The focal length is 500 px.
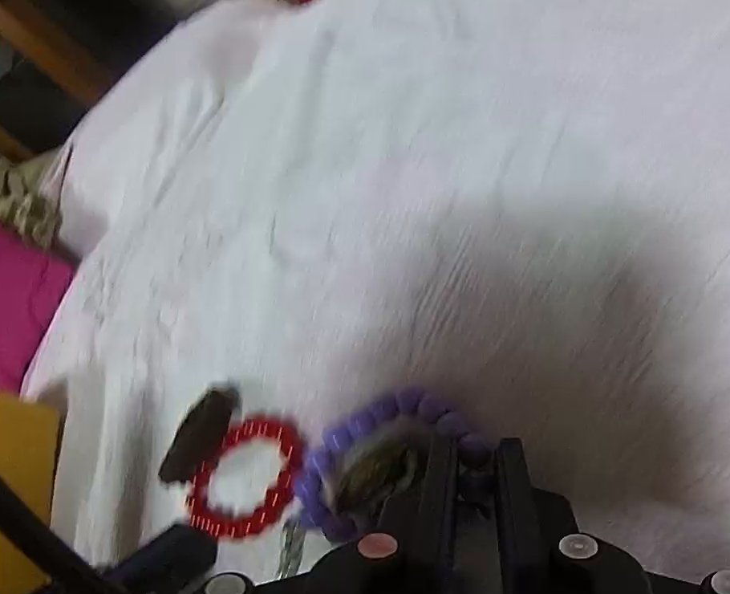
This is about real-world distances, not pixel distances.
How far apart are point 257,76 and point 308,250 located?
0.304 meters

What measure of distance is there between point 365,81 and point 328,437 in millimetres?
208

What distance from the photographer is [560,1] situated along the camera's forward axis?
20.5 centimetres

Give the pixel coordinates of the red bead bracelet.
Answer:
(244, 487)

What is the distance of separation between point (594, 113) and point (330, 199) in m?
0.120

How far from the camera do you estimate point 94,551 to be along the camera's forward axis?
0.251 meters

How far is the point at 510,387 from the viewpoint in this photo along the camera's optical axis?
13.2 centimetres

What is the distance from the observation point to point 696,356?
4.07 inches

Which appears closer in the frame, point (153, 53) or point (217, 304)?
point (217, 304)

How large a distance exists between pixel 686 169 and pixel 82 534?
0.387 m

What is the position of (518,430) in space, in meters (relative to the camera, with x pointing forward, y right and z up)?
(0.124, 0.041, -0.036)

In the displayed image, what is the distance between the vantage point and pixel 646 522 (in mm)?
93

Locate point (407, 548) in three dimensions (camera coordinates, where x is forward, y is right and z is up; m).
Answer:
(0.079, 0.006, -0.044)

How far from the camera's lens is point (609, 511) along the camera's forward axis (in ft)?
0.328

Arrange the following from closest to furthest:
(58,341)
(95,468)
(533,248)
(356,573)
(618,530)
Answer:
1. (356,573)
2. (618,530)
3. (533,248)
4. (95,468)
5. (58,341)

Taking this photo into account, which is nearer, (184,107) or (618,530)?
(618,530)

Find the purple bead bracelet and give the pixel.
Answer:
[374,439]

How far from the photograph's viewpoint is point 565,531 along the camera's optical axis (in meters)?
0.076

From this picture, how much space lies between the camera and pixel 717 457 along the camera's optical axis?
8.9 centimetres
